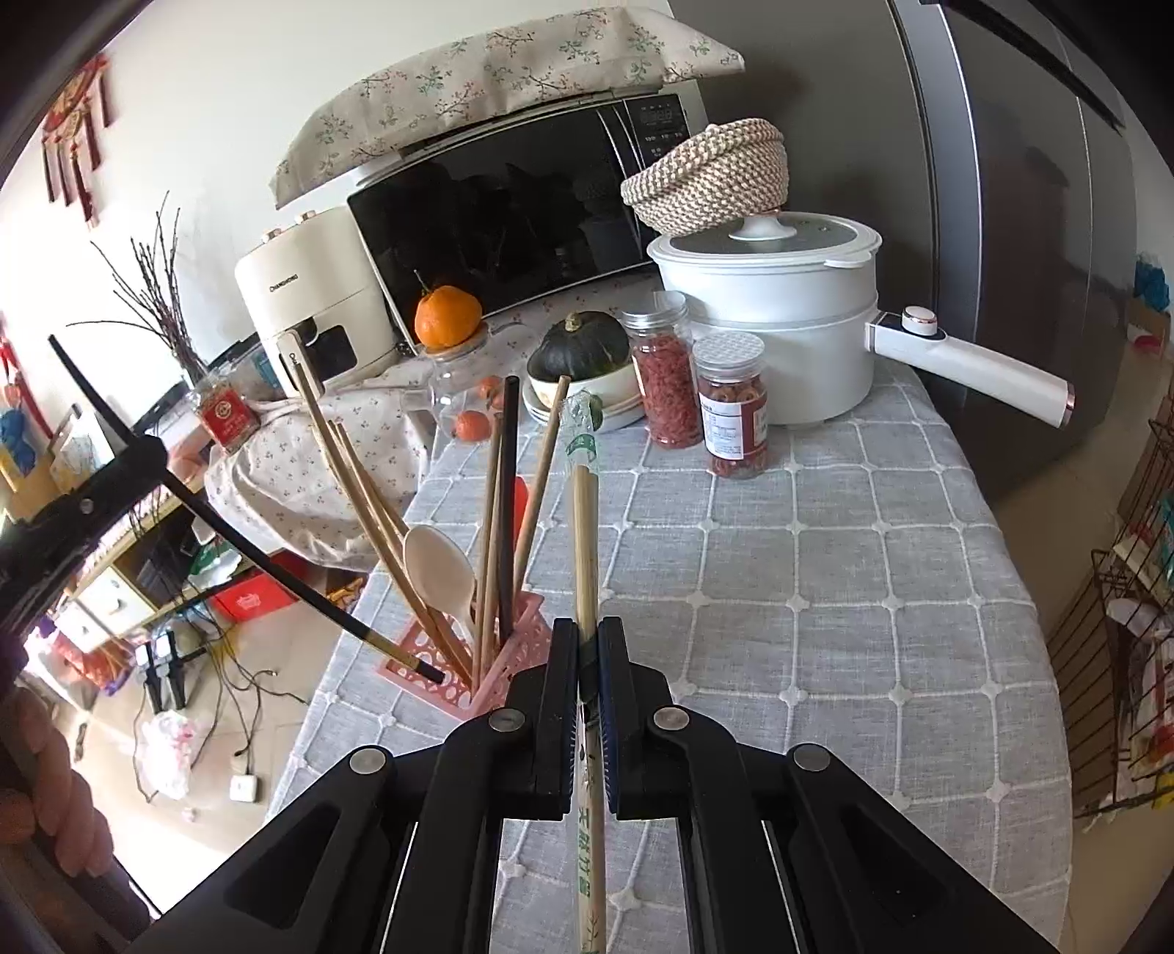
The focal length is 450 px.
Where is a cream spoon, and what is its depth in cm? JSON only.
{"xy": [439, 566], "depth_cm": 23.7}
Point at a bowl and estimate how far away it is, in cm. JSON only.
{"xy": [619, 389], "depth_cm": 43.3}
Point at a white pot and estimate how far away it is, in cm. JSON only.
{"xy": [771, 294], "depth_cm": 30.7}
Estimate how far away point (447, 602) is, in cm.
23.9
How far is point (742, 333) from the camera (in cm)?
33.3
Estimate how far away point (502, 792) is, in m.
0.065
